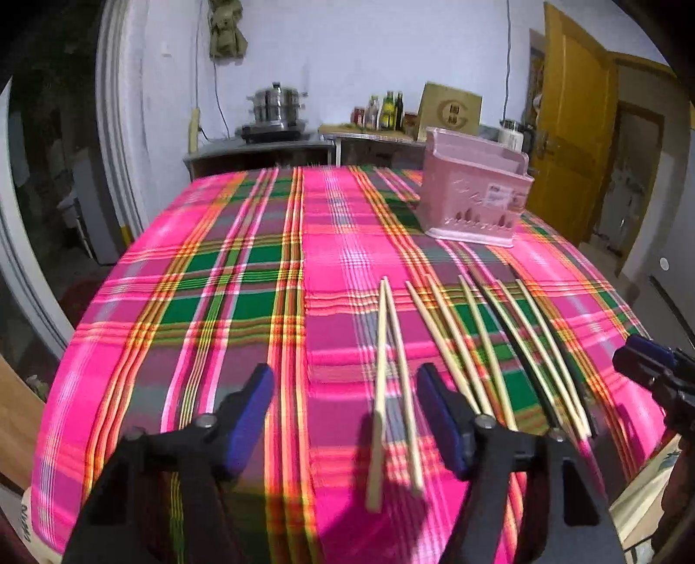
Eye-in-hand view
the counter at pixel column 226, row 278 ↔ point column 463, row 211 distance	12 in.
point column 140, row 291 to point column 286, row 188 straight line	13 in.
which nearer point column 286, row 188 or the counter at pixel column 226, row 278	The counter at pixel column 226, row 278.
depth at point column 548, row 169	44 in.
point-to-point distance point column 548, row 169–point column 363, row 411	70 in.
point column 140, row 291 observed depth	9 in.
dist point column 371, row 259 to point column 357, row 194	9 in.
